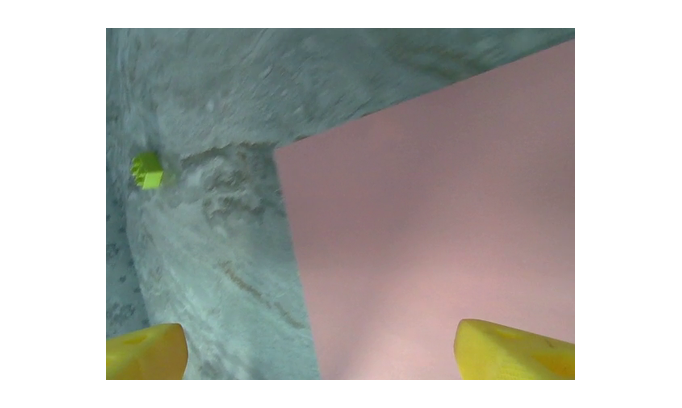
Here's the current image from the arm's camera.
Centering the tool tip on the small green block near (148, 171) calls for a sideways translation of 199 millimetres left.
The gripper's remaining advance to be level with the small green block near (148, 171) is 288 millimetres.
